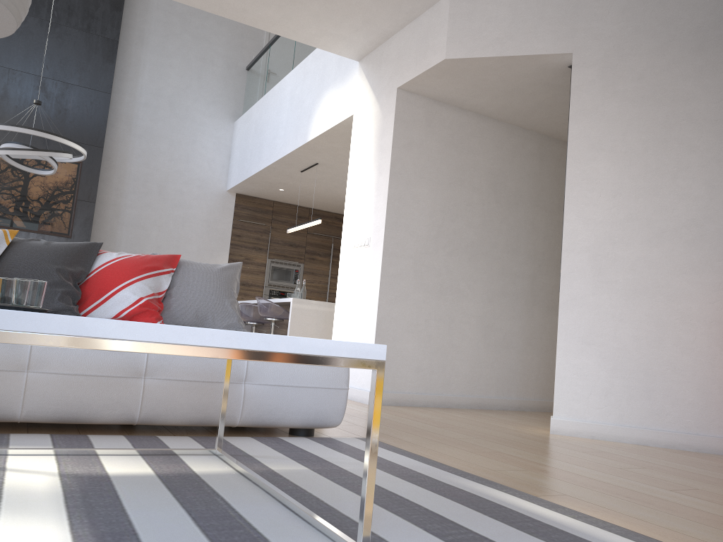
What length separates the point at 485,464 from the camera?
2.59m

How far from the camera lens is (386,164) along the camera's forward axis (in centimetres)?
499

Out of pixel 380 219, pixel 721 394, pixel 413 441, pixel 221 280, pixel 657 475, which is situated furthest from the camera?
pixel 380 219

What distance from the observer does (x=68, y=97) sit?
7.99 m

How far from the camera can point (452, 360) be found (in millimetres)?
5107

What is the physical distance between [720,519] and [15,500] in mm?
2016

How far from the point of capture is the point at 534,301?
18.3ft

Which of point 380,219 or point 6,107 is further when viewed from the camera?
point 6,107

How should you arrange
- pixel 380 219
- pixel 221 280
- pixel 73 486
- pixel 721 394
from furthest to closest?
pixel 380 219 → pixel 721 394 → pixel 221 280 → pixel 73 486

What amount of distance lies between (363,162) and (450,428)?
8.32ft

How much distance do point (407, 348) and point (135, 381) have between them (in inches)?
108

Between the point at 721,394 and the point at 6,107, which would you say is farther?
the point at 6,107

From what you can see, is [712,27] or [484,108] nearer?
[712,27]

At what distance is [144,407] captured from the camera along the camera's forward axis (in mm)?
2463

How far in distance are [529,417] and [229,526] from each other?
12.7 ft

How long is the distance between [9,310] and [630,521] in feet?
5.64

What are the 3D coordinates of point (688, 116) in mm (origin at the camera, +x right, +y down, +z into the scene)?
(2049, -966, 3920)

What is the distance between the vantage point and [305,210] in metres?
9.81

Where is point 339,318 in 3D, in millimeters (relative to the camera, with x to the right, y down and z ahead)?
(-184, 407, 5348)

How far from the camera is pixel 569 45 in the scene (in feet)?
13.8

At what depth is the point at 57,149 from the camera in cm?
789

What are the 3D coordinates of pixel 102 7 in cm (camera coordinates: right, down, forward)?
(-342, -347, 825)

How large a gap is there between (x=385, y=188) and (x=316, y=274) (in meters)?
5.02
